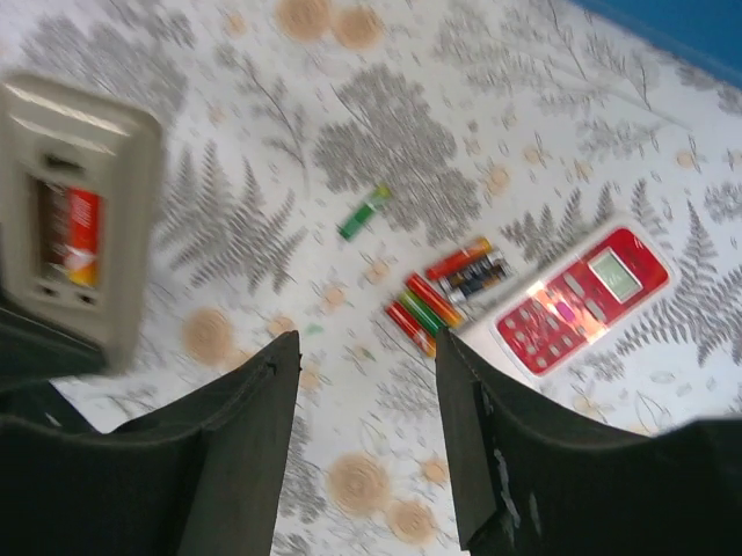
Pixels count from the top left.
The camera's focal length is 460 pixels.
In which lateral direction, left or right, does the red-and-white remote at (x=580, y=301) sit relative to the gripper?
I'm going with right.
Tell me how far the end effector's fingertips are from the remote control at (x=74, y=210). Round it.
0.11 m from the fingertips.
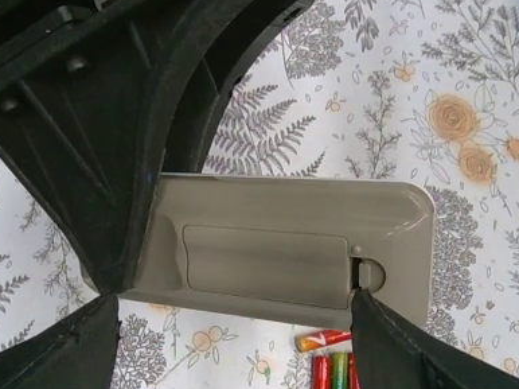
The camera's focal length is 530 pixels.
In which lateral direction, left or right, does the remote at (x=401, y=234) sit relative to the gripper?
I'm going with right.
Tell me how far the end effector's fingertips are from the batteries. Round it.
0.20 m from the fingertips.
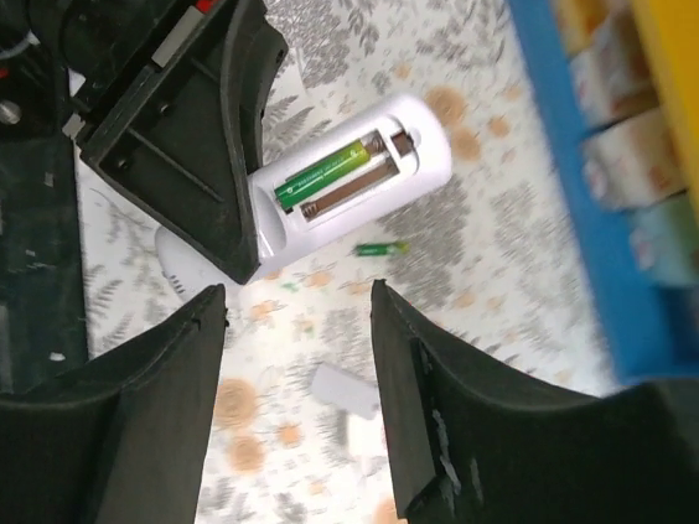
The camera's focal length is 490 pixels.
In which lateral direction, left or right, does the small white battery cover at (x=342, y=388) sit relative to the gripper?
I'm going with right.
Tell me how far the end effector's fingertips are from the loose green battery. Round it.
0.28 m from the fingertips.
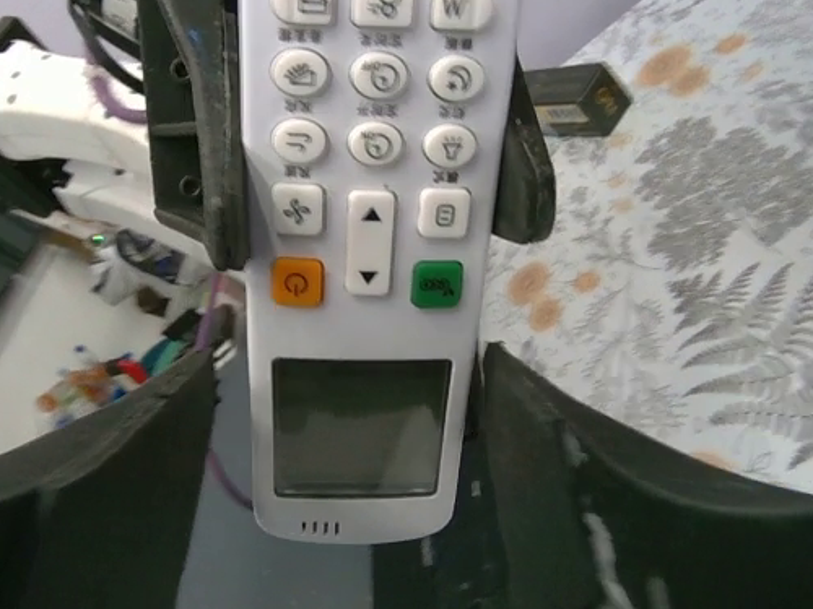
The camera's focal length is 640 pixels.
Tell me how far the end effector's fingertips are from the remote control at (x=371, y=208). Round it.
0.05 m from the fingertips.
